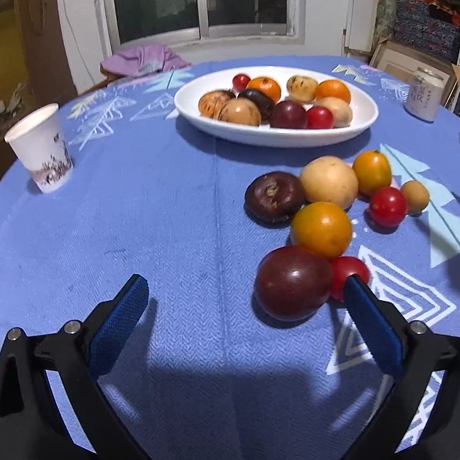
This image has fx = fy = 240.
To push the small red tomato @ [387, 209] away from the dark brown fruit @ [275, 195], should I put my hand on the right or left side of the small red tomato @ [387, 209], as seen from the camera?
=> Left.
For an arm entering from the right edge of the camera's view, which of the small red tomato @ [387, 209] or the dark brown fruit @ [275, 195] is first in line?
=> The small red tomato.
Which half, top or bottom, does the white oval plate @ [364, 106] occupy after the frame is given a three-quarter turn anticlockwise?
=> Bottom.
